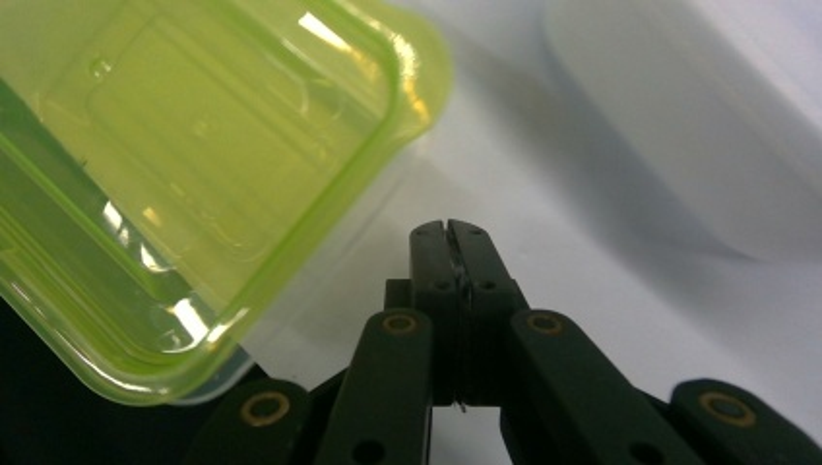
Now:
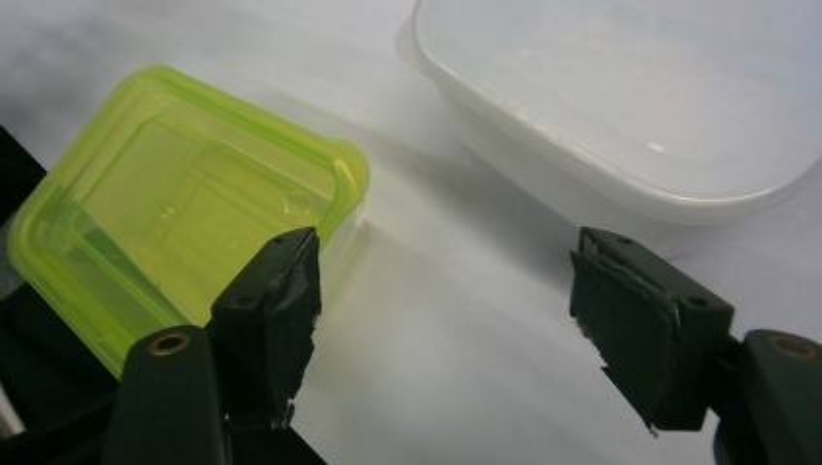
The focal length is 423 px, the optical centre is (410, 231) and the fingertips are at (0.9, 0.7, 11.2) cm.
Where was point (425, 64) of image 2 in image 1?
out of view
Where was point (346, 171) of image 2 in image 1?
[411, 76]
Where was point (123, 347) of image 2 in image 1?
[27, 267]
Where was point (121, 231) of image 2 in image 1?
[17, 70]
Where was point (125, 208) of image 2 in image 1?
[23, 34]
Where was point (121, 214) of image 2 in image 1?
[17, 43]
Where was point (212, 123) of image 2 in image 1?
out of view
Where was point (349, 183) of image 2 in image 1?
[413, 96]
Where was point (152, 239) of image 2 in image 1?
[70, 92]
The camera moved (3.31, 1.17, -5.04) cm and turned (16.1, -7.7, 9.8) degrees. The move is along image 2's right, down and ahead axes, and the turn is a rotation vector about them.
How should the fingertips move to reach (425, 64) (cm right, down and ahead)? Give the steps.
Same point in image 1: out of view, so can't triangulate
Estimated depth ≈ 14.0 cm
Right of the camera = (x − centre x) × depth / focal length = (425 − 410) × 14.0 / 423 = 0.5 cm
Down from the camera = (y − centre y) × depth / focal length = (64 − 231) × 14.0 / 423 = -5.5 cm
Offset = (right, down, depth) − fingertips = (0.5, -5.5, 14.0) − (0.9, 0.7, 11.2) = (-0.4, -6.2, 2.8) cm
Between the fingers? no
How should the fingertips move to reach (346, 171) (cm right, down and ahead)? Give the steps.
Same point in image 1: (411, 76)
Lens distortion: small
Corrected for the turn = (411, 76) rotated by (-16.1, 7.7, -9.8) degrees = (451, 198)
Parallax in x = 451 − 346 = 105 px
Pixels from centre = 451 − 410 = 41 px
Depth = (focal length × move right − pixels from centre × move ahead) / parallax = (423 × 3.31 − 41 × (-5.04)) / 105 = (1400.13 − (-206.64)) / 105 = 1606.77 / 105 = 15.3 cm
Right of the camera = (x − centre x) × depth / focal length = (346 − 410) × 15.3 / 423 = -2.3 cm
Down from the camera = (y − centre y) × depth / focal length = (171 − 231) × 15.3 / 423 = -2.2 cm
Offset = (right, down, depth) − fingertips = (-2.3, -2.2, 15.3) − (0.9, 0.7, 11.2) = (-3.2, -2.9, 4.1) cm
Between the fingers? no
